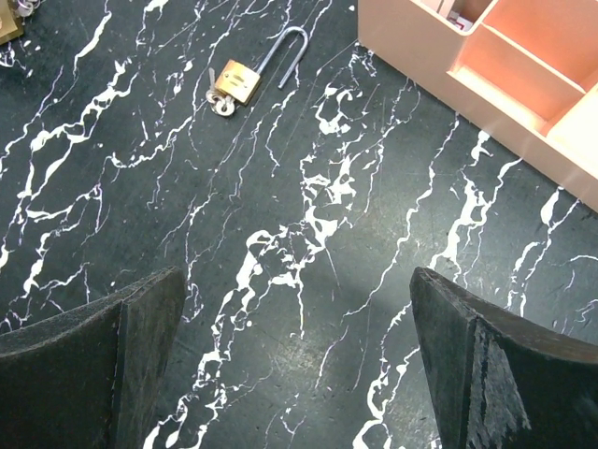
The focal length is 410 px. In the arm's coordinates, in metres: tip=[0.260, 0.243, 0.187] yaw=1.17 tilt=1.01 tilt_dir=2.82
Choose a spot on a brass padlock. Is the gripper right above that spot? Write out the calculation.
Brass padlock: at (0, 25)
Spot straight below the gripper: (330, 279)
Offset right in the image ≈ -0.287 m
Offset up in the image ≈ 0.225 m
Image right, in the arm's axes = (cos(yaw), sin(yaw)) = (cos(1.17), sin(1.17)) = (0.390, 0.921)
Image up, in the arm's axes = (-sin(yaw), cos(yaw)) = (-0.921, 0.390)
Move = offset right × image right + offset up × image up = -0.287 × (0.390, 0.921) + 0.225 × (-0.921, 0.390) = (-0.319, -0.177) m
Target = tip + move = (0.260, 0.243) + (-0.319, -0.177) = (-0.059, 0.066) m
Distance to move = √((-0.319)² + (-0.177)²) = 0.365 m
Lined up (within 0.02 m)? 0.365 ≥ 0.02, so no
